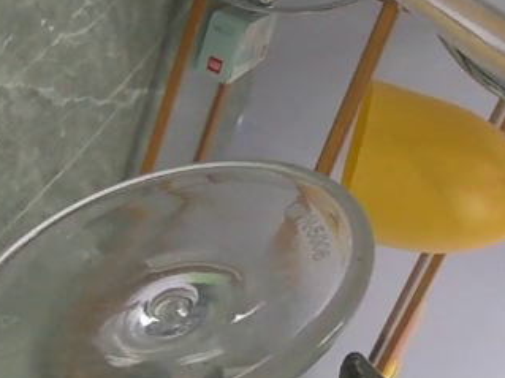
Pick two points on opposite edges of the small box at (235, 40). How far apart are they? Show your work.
Physical size ≈ 6.3 cm
Endpoints: (223, 82), (245, 10)
Size in pixels = √((245 - 223)² + (82 - 10)²) = 75 px
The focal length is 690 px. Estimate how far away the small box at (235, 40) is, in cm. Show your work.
Distance = focal length × physical size / size in pixels = 690 × 6.3 / 75 = 58.0 cm
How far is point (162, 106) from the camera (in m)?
0.561
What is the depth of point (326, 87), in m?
0.916
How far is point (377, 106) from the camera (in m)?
0.325
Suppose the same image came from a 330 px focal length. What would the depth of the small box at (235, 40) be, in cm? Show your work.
Distance = focal length × physical size / size in pixels = 330 × 6.3 / 75 = 27.7 cm
